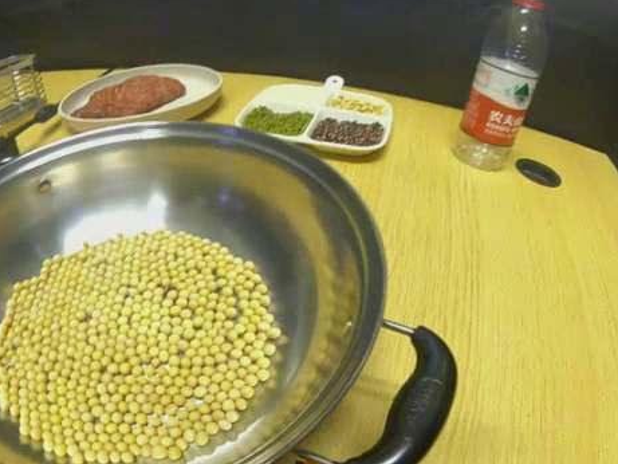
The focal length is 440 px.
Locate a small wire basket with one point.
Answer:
(2, 93)

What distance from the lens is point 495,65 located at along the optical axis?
1.188 ft

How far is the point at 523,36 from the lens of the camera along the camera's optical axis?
335mm

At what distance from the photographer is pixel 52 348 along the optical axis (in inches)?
7.92

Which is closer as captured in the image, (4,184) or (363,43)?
(4,184)

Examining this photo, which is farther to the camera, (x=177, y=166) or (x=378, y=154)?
(x=378, y=154)

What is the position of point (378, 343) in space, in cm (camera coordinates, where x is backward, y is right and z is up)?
(-24.2, 4.2, -7.4)

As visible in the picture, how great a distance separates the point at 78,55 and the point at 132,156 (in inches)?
23.26

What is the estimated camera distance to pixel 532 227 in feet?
1.158

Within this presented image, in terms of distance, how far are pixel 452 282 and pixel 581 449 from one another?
0.157m

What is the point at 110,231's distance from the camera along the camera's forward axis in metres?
0.274

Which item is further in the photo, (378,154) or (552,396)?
(378,154)

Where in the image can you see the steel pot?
[130, 317]

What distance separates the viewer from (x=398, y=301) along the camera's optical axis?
273mm

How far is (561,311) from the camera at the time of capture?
0.272 meters

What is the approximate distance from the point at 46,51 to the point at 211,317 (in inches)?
31.13

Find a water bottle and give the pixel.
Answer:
[498, 85]

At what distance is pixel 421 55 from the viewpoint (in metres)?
0.535

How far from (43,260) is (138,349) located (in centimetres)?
11.0

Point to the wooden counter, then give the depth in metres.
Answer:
(558, 337), 0.253 metres

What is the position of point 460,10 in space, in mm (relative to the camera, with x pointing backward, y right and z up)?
(-473, 200, 338)
